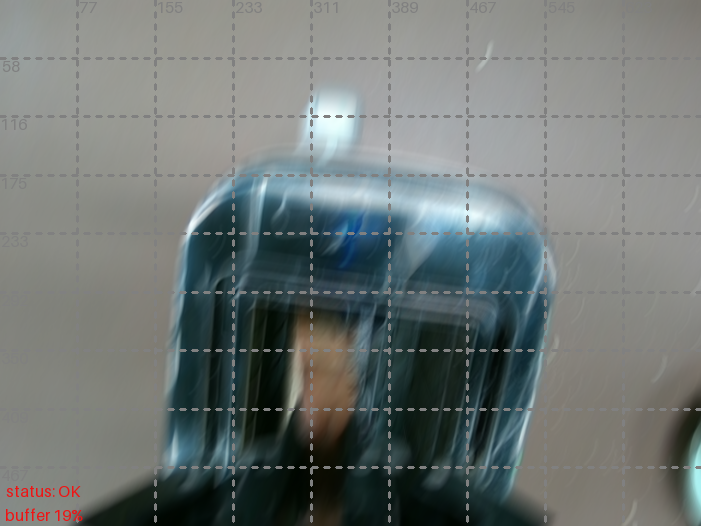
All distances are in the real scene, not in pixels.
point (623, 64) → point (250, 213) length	13 in.
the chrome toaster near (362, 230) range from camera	6 in.
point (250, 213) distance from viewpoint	6 in.
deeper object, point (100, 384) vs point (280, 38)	Point (100, 384).
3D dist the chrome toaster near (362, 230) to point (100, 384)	13 in.
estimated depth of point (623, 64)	12 in.
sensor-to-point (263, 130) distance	13 in.
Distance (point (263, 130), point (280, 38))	3 in.
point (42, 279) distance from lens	14 in.
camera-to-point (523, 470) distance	15 in.
